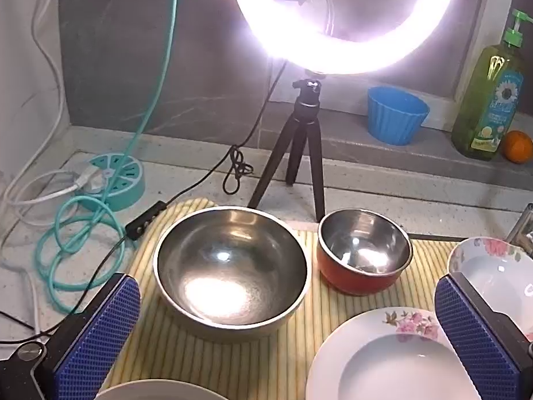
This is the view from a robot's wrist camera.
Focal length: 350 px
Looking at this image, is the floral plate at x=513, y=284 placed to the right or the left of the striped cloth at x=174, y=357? right
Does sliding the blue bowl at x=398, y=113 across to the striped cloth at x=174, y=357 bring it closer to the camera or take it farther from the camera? closer
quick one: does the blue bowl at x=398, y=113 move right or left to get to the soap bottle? right
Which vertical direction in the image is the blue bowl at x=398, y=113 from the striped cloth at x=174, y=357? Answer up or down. up
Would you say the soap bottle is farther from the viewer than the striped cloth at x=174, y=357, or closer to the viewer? farther
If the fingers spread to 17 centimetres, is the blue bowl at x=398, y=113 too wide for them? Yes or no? No
